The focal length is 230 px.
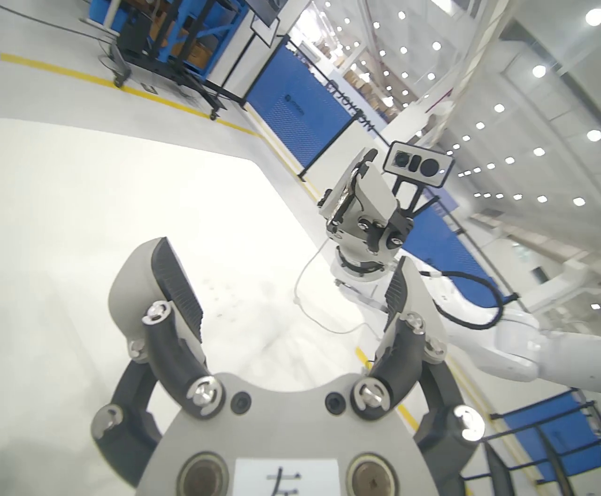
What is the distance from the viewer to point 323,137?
2.987m

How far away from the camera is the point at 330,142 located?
9.748 feet

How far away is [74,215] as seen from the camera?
246mm

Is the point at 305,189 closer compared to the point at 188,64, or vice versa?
the point at 188,64

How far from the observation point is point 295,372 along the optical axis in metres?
0.356

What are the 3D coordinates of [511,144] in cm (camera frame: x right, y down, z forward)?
(405.1, -191.0, 382.4)

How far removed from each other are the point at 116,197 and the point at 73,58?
6.538 feet

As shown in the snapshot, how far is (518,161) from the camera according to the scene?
3919 millimetres

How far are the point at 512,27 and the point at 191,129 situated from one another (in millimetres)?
4341

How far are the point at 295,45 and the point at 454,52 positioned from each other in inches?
117.61

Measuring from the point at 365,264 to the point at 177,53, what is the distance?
2960 mm

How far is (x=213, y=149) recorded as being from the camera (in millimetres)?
1980

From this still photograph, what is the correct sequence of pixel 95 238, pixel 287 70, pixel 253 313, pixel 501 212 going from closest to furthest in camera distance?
1. pixel 95 238
2. pixel 253 313
3. pixel 287 70
4. pixel 501 212

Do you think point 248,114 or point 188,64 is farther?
point 248,114

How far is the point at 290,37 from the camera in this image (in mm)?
2725

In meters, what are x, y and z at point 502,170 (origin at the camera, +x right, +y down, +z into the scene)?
(4.416, -1.620, 4.420)

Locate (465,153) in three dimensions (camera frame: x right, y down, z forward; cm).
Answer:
(397.3, -217.1, 493.4)

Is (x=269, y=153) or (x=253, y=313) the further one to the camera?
(x=269, y=153)

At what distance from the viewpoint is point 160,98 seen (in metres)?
1.818

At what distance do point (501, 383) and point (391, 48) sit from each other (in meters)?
6.347

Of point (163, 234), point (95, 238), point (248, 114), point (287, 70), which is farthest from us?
point (248, 114)

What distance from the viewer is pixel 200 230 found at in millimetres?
377

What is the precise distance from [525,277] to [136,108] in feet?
19.814
